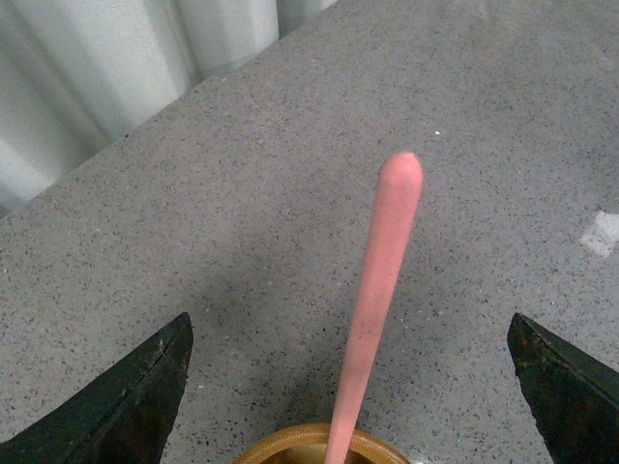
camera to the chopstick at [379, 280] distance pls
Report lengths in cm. roughly 8.1 cm
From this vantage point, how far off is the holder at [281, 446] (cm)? roughly 12.9 cm
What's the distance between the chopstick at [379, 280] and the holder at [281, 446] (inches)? roughly 3.2 in
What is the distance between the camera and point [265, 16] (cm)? roughly 37.6 cm
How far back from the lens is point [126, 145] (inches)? roughly 13.2 in
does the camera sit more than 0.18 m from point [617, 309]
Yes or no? yes
